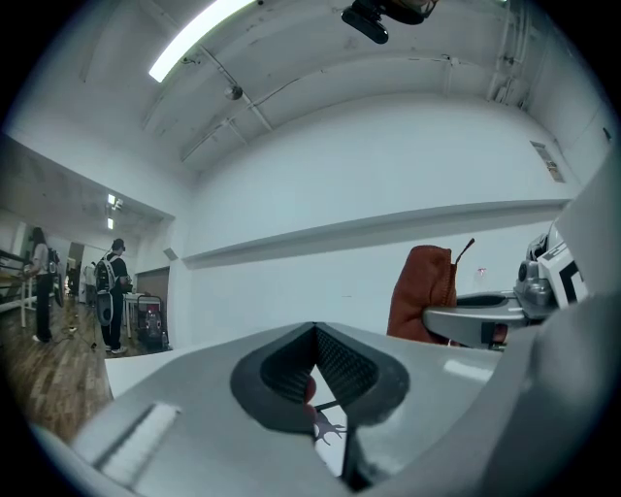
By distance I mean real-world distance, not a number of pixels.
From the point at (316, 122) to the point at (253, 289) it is 1.79 metres.
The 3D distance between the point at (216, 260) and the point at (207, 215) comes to 0.58 metres.
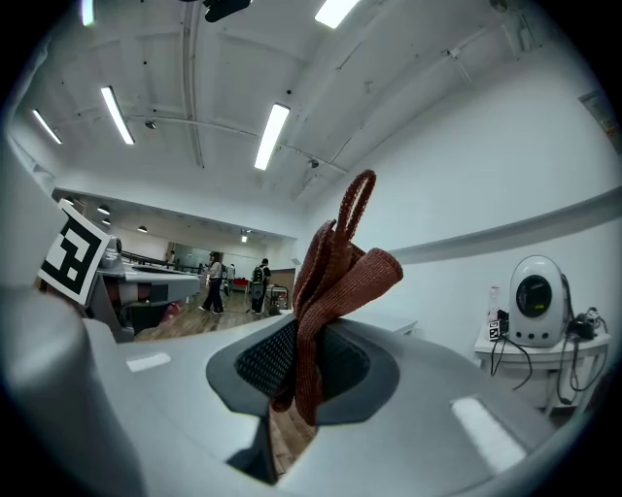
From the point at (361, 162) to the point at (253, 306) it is 4.05 metres.
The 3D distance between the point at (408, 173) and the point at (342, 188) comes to 1.23 metres.
